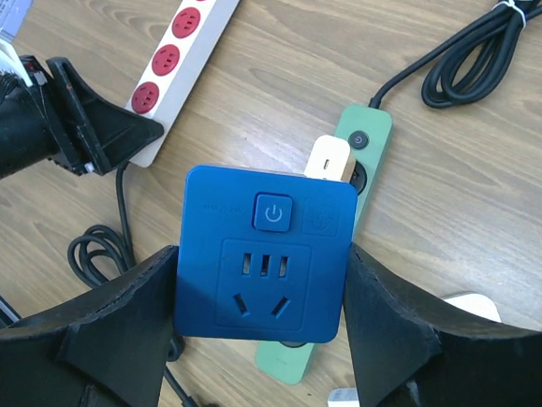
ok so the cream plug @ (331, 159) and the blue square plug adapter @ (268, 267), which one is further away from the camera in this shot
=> cream plug
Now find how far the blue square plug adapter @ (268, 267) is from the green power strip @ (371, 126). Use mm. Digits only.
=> 224
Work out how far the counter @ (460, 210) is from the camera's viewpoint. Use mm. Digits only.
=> 310
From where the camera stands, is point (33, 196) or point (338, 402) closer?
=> point (338, 402)
